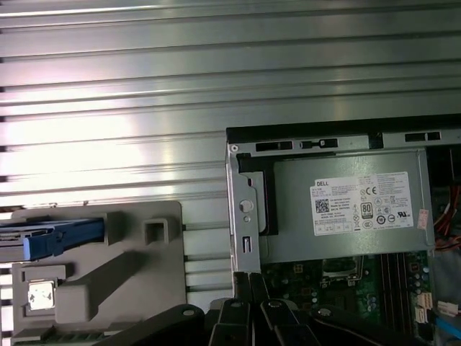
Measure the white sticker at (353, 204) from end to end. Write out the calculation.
Physical span ≈ 7.6 cm
Edge pixels: (312, 208), (410, 199)
Span in the image = √((410 − 312)² + (208 − 199)²) = 98 px
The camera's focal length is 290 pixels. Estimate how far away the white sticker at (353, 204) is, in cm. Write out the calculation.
Depth = focal length × physical span / span in the image = 290 × 7.6 / 98 = 22.5 cm
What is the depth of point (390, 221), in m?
0.22
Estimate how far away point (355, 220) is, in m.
0.22
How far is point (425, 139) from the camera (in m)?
0.21
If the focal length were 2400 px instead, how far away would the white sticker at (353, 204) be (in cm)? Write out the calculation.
Depth = focal length × physical span / span in the image = 2400 × 7.6 / 98 = 186.1 cm
